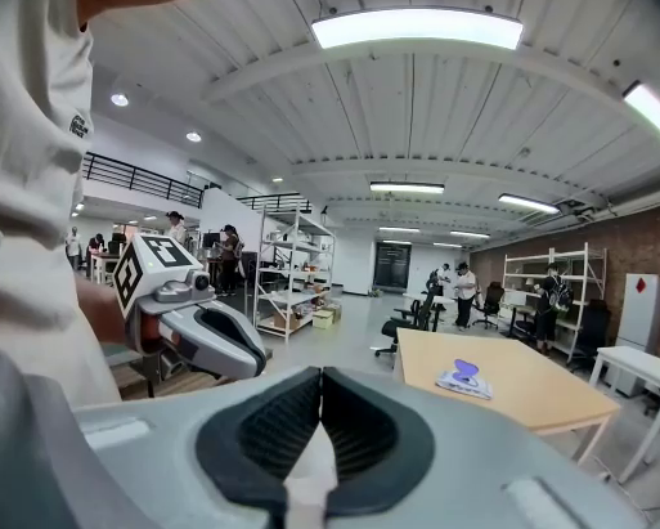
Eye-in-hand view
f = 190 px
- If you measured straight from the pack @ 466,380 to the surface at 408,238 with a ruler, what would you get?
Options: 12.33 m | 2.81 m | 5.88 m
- 5.88 m
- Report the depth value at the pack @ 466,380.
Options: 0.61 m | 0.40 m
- 0.61 m
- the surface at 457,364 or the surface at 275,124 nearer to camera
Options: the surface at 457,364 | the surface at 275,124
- the surface at 457,364
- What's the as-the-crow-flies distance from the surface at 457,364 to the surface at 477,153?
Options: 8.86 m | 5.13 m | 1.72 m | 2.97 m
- 2.97 m
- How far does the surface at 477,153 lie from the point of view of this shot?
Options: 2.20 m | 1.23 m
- 2.20 m
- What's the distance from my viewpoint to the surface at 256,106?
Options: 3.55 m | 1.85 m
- 1.85 m
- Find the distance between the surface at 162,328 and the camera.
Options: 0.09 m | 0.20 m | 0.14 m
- 0.14 m
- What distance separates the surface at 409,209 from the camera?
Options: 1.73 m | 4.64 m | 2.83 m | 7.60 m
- 4.64 m
